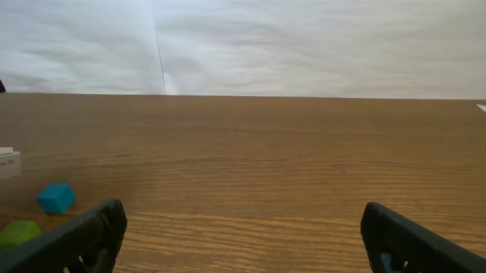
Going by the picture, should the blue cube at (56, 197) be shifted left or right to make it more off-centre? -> left
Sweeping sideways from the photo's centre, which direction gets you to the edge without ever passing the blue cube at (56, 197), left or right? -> right
